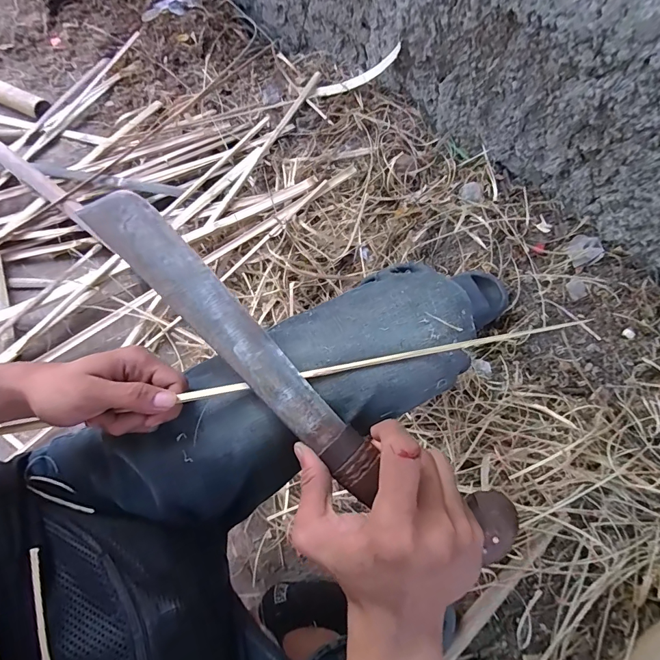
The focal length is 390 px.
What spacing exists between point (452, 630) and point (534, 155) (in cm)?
95.5

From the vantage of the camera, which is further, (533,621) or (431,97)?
(431,97)

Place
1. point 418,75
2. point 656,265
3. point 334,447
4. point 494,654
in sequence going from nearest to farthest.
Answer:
point 334,447 → point 494,654 → point 656,265 → point 418,75

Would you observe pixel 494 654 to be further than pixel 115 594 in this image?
Yes

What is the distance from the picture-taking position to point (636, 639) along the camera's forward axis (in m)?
0.636

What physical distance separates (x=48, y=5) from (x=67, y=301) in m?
1.191

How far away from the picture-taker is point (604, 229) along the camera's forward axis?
851mm

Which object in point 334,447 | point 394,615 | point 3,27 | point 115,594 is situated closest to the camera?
point 394,615

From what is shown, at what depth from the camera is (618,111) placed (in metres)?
0.704

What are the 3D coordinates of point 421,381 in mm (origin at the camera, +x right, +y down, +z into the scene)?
(67, 38, 286)

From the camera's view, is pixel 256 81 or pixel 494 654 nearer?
pixel 494 654

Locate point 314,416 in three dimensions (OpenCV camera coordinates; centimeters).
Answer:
(-1.1, 6.4, 28.6)

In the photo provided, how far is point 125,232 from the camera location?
0.311 meters

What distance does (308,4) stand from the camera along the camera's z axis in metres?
1.081

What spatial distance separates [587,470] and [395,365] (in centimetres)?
64.9

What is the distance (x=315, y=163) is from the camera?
3.238 feet

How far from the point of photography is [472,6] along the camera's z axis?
764 millimetres

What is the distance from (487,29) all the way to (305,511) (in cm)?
94.3

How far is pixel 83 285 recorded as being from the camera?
0.849 m

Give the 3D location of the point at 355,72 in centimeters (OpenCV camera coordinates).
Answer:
(7.2, -71.6, 108.4)

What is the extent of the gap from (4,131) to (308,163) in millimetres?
887

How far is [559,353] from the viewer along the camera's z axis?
815 mm

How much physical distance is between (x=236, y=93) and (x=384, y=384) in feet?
3.802
